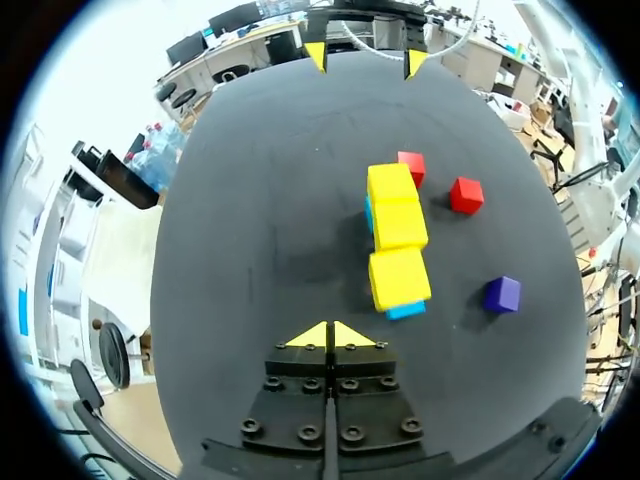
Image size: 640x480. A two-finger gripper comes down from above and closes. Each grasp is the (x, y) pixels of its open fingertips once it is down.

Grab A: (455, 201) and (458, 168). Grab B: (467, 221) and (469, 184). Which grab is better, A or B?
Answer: B

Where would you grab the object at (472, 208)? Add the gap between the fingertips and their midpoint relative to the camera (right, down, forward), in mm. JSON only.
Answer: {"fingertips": [[441, 204], [485, 212]], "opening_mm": 62, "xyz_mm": [158, -42, 208]}

